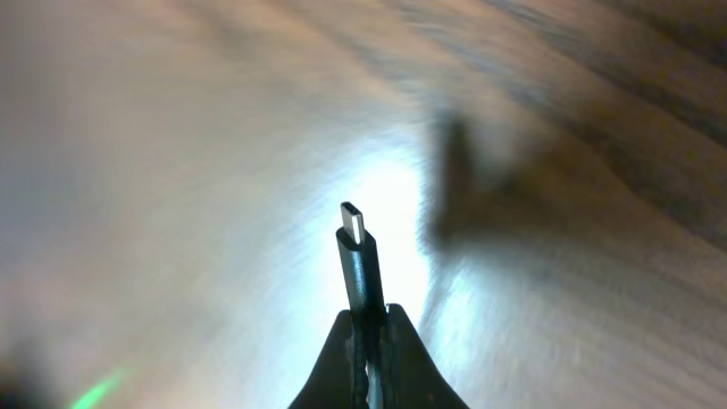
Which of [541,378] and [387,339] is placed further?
[541,378]

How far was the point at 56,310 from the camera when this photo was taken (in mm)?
233

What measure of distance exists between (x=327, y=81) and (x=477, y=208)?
0.056m

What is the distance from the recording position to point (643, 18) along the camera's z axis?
74 mm

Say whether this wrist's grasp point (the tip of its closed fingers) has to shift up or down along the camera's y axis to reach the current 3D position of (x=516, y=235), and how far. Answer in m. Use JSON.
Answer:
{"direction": "up", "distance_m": 0.026}

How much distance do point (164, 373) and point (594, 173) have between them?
22.4 centimetres

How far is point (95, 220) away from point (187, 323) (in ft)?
0.224

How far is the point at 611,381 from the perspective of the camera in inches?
3.97

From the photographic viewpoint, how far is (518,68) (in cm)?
8.6

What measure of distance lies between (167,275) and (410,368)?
0.144 m

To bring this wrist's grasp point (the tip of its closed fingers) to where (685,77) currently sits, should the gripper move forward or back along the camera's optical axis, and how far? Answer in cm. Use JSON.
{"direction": "back", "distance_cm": 2.0}

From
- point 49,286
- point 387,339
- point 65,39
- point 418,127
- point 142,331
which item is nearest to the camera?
point 387,339

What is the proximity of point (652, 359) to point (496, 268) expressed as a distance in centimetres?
4.4

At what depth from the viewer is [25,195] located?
7.89 inches

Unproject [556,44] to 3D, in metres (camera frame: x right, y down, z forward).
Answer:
(0.043, -0.035, 0.081)

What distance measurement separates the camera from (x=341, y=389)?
2.46 inches

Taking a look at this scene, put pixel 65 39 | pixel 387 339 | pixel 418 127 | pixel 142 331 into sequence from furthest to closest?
pixel 142 331
pixel 65 39
pixel 418 127
pixel 387 339

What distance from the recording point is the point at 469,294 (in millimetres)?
110

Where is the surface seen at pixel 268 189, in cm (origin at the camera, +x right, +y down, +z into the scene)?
(-3.2, -0.5, 12.8)

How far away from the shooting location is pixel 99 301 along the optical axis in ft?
0.673

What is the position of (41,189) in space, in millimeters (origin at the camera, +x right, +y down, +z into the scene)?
(-167, -7, 191)

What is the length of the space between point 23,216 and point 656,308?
0.960ft

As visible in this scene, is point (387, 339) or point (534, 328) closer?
point (387, 339)

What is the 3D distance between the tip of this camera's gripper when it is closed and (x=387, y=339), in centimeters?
2.0

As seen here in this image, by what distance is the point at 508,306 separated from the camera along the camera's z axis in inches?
4.18

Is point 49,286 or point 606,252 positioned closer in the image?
point 606,252

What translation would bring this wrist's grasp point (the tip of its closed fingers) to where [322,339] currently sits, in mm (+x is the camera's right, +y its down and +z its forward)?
(-15, 18, 47)
